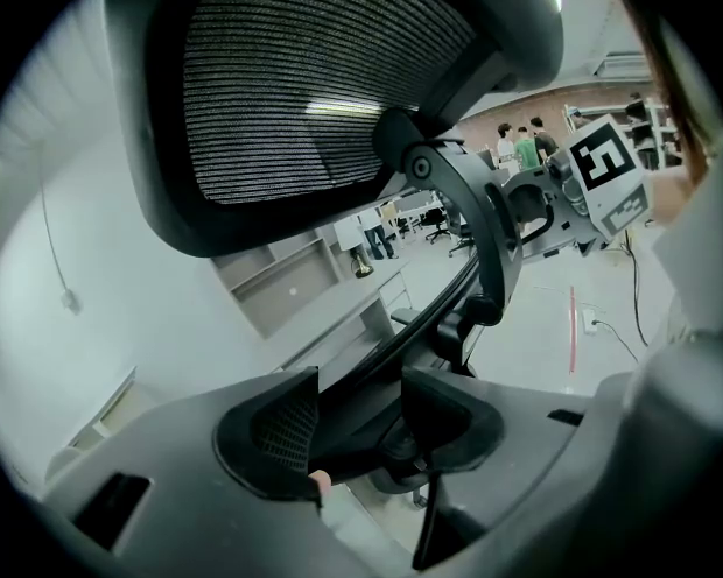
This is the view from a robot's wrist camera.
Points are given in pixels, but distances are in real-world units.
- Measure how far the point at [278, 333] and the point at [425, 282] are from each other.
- about 177.8 centimetres
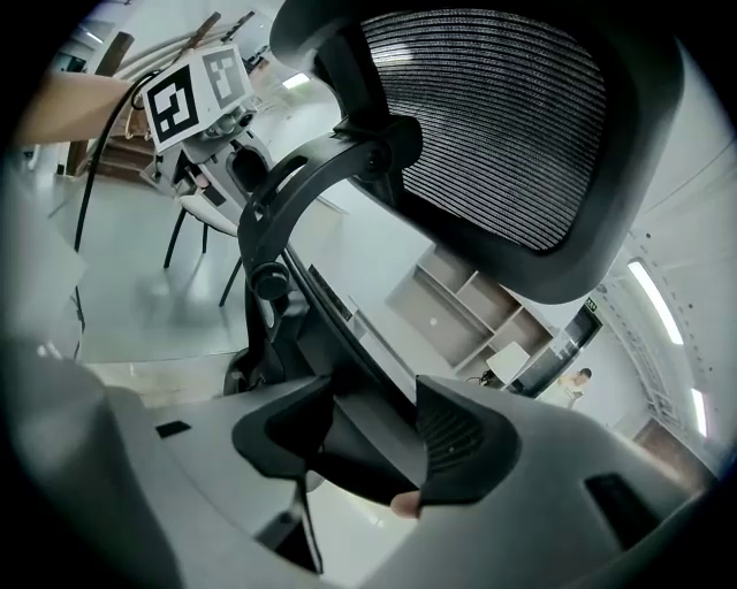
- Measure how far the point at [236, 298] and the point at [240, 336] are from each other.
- about 28.3 centimetres
